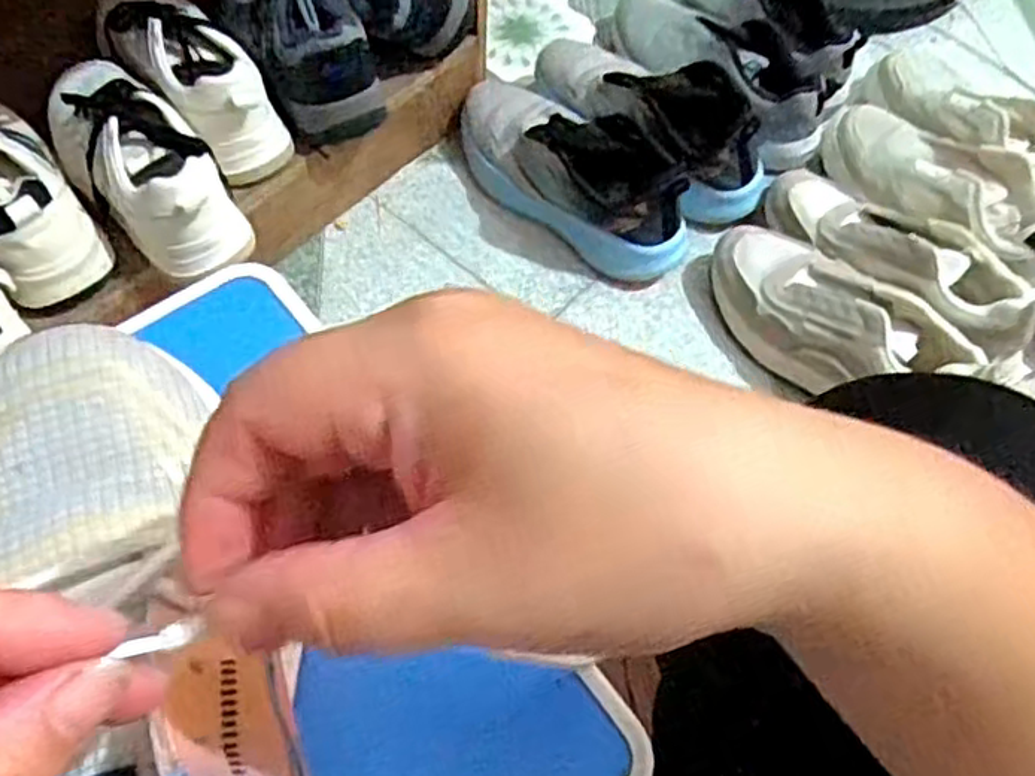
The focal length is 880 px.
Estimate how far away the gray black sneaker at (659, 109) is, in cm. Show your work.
Edges: (554, 40), (753, 212)
True span across the line of sight: about 27.9 cm
Apparent span = sqrt((753 - 554)^2 + (212 - 40)^2) = 263 px
Depth = focal length * true span / apparent span = 880 * 27.9 / 263 = 93.4 cm
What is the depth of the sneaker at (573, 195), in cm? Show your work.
Edges: (461, 116), (685, 253)
True span across the line of sight: about 26.8 cm
Apparent span = sqrt((685 - 461)^2 + (253 - 116)^2) = 263 px
Depth = focal length * true span / apparent span = 880 * 26.8 / 263 = 89.7 cm
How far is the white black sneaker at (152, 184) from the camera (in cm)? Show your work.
Edges: (58, 78), (239, 261)
True span across the line of sight: about 21.5 cm
Apparent span = sqrt((239 - 58)^2 + (261 - 78)^2) = 257 px
Depth = focal length * true span / apparent span = 880 * 21.5 / 257 = 73.6 cm
